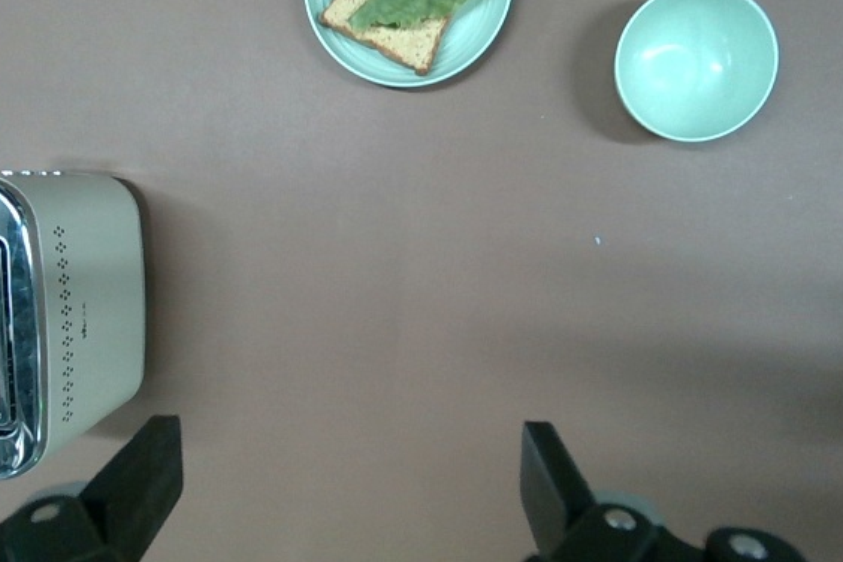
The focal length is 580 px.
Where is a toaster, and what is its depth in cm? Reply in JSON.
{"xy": [27, 268], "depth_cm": 45.1}
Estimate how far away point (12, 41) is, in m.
0.617
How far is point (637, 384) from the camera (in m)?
0.583
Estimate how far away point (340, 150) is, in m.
0.593
